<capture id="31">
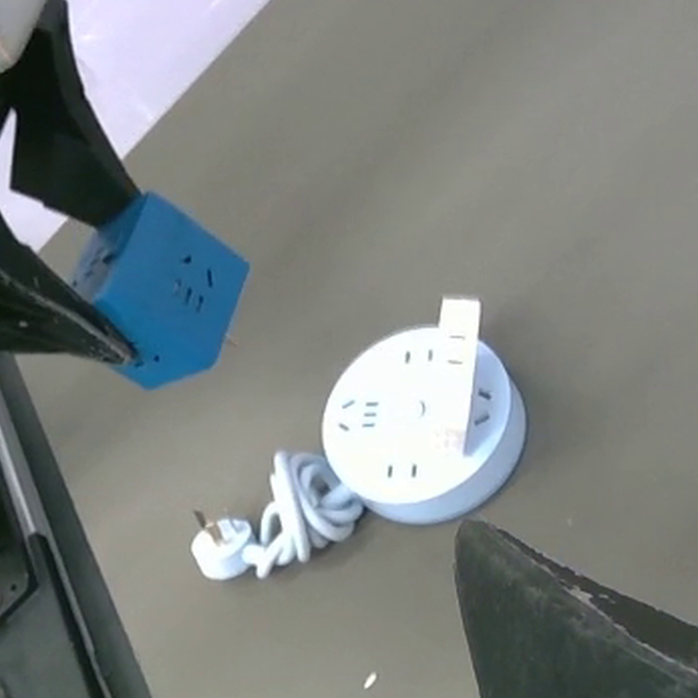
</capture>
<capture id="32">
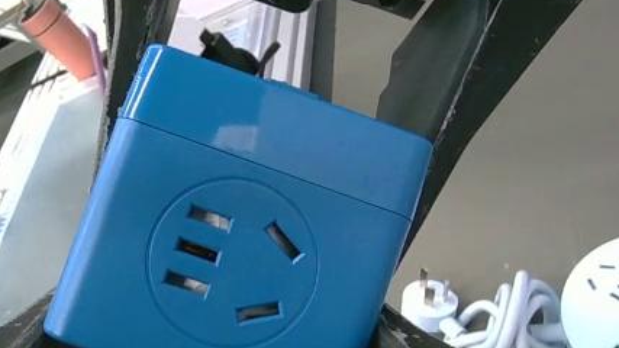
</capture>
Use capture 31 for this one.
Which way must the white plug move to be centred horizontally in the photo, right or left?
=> right
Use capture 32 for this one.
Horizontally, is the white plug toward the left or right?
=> right
